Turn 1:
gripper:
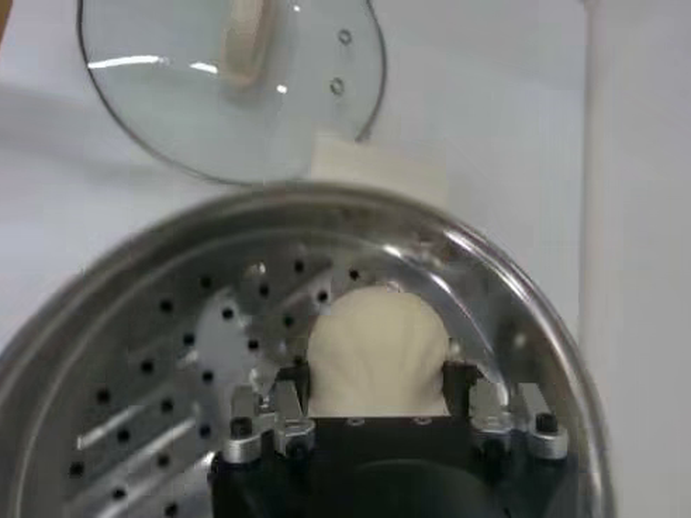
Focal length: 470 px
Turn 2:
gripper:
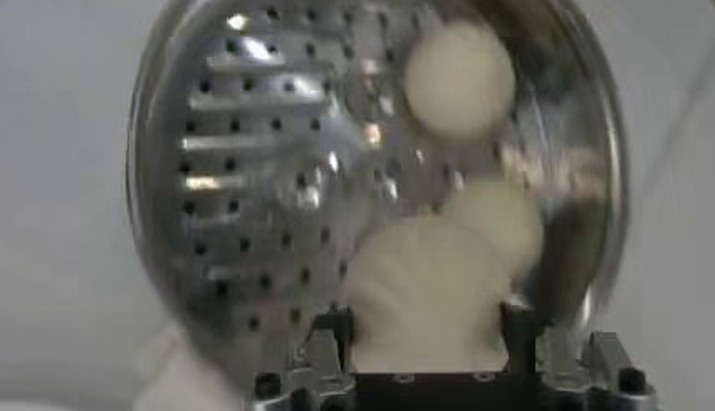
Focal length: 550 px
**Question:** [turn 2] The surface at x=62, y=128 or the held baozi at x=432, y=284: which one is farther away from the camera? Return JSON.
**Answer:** {"estimate": "surface at x=62, y=128"}

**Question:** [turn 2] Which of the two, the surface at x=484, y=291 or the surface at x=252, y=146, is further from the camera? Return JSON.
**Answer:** {"estimate": "surface at x=252, y=146"}

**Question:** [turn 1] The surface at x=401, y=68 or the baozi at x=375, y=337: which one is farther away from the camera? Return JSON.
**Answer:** {"estimate": "surface at x=401, y=68"}

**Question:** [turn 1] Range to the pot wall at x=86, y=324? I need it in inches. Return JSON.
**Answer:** {"estimate_in": 9.1}

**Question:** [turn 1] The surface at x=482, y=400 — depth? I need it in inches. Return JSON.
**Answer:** {"estimate_in": 6.8}

